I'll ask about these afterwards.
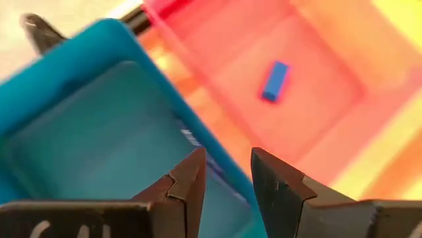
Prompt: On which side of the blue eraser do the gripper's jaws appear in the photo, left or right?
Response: left

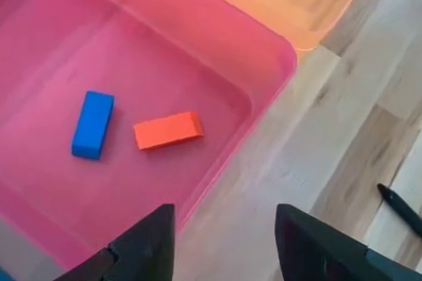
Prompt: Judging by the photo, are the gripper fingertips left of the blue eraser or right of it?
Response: right

